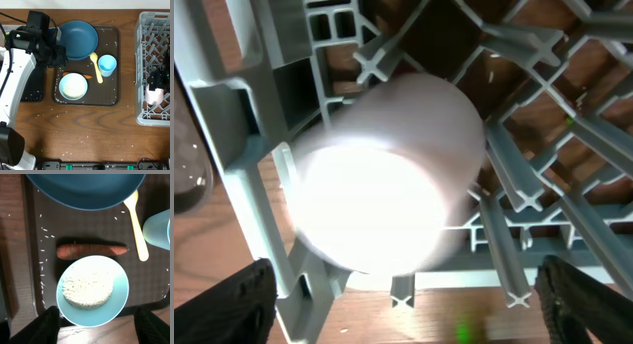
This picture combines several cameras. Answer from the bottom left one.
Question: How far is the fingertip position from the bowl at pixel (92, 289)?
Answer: The bowl at pixel (92, 289) is 18.8 cm away.

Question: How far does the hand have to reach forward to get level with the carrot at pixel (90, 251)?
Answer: Close to 16.9 cm.

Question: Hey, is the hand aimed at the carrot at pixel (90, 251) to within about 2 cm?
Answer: no

